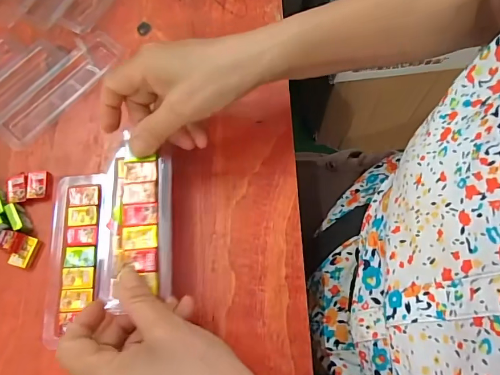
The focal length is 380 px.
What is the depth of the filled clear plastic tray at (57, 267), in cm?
31.2
